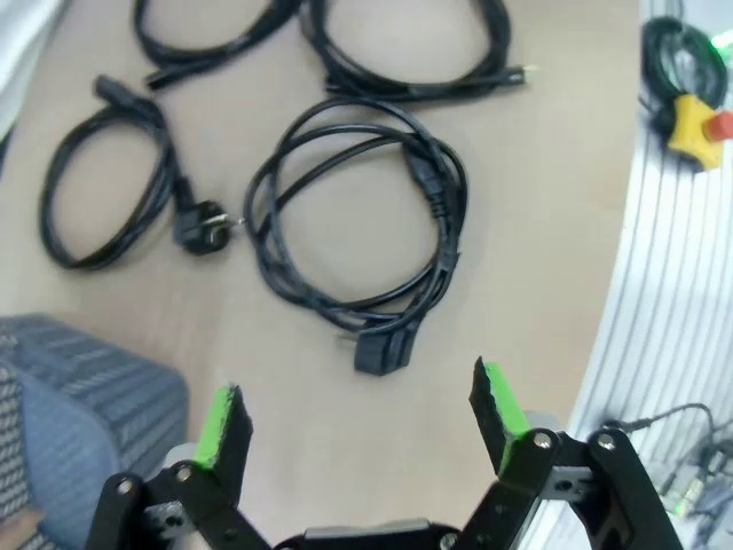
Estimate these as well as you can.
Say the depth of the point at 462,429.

~30.4 cm

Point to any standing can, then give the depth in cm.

no standing can in this image

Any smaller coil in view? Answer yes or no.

yes

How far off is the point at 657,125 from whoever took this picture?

~41.8 cm

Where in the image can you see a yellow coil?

yellow coil not visible

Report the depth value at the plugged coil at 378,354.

~27.1 cm

